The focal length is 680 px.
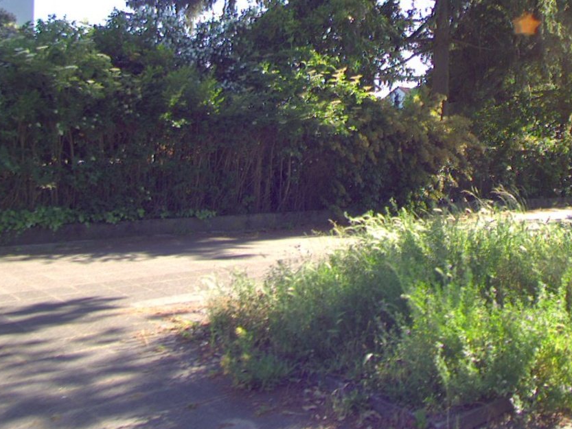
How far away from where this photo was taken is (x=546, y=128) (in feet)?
73.7

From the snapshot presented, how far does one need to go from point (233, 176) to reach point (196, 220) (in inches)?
40.9

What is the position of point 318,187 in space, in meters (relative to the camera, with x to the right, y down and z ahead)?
(0.60, -0.49, 12.99)

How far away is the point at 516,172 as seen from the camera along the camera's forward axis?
17.2m

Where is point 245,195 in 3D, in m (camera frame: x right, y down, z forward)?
(-0.80, -0.35, 13.22)

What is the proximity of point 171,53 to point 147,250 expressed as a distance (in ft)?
12.1

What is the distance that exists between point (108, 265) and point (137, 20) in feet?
18.2

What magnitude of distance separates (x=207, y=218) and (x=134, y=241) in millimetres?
1674

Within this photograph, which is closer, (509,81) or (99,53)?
(99,53)

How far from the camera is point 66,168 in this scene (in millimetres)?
9678

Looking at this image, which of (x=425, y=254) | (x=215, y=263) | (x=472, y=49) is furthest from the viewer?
(x=472, y=49)

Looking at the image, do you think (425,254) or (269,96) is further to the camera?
(269,96)

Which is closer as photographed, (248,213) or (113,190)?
(113,190)

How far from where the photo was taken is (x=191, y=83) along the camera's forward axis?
10849 mm

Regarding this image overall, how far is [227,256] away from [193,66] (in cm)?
392

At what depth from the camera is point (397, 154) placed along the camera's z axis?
13618mm

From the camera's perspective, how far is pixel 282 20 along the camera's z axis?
12.0 m

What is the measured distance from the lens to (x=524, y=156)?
1763 centimetres

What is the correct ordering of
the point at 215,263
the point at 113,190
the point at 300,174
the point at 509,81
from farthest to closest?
the point at 509,81
the point at 300,174
the point at 113,190
the point at 215,263

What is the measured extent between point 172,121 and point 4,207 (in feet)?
8.54

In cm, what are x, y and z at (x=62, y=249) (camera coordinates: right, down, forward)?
(-286, 43, 860)

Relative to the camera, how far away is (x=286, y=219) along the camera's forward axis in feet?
39.4

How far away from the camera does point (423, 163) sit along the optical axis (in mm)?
15248
